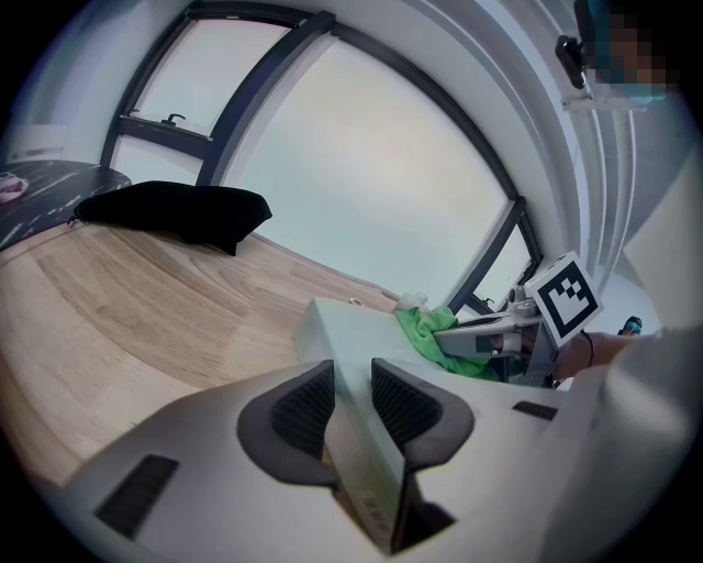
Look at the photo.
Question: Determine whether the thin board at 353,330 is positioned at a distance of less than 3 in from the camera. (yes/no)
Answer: no

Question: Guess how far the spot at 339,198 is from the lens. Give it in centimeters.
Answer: 72.6 cm

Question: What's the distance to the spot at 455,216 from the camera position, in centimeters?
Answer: 85.3 cm

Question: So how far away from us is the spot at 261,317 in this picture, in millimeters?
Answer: 174 mm

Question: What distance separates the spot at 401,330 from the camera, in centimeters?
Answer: 19.9 cm

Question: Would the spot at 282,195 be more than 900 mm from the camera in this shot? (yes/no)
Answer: no

